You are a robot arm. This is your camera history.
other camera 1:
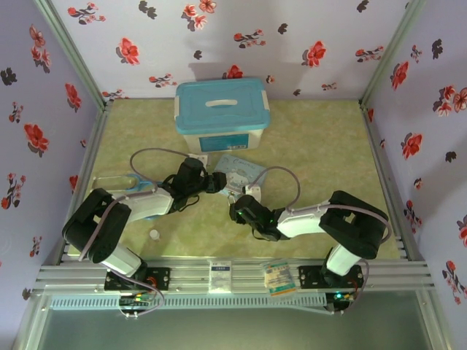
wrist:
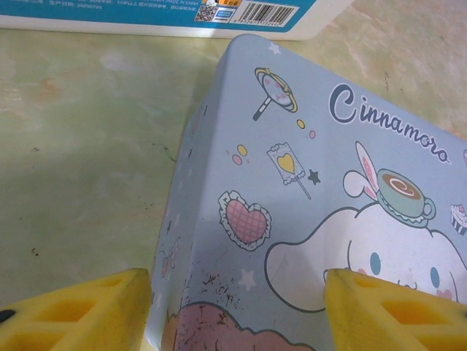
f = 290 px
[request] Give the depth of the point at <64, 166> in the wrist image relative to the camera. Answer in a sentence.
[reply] That's 140 mm.
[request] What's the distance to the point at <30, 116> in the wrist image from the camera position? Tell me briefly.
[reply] Maybe 140 mm.
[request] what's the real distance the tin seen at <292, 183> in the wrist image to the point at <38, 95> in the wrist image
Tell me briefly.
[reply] 135 mm or so.
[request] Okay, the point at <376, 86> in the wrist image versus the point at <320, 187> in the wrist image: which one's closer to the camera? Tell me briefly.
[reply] Closer: the point at <320, 187> in the wrist image
